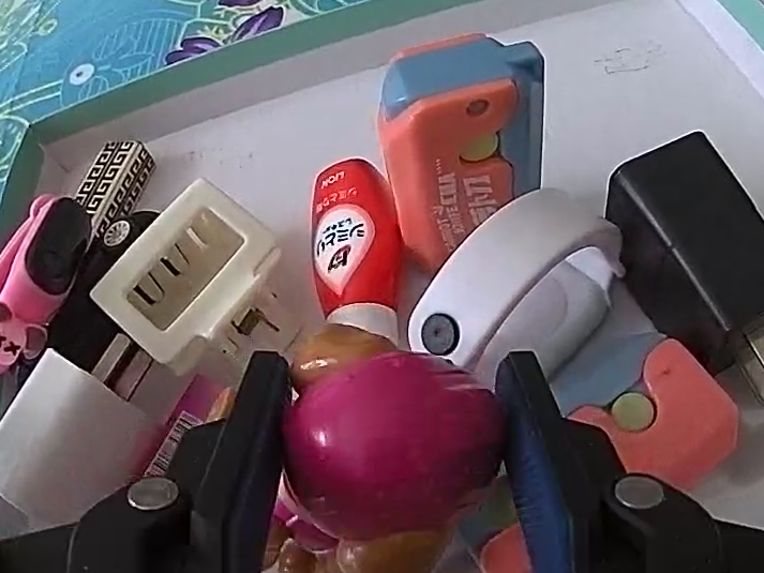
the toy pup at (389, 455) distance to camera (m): 0.094
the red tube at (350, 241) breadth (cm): 2.7
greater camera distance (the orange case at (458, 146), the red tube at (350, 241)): red tube
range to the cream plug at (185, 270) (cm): 18.7
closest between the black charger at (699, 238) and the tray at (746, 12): black charger
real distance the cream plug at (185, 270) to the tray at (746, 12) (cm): 21.4
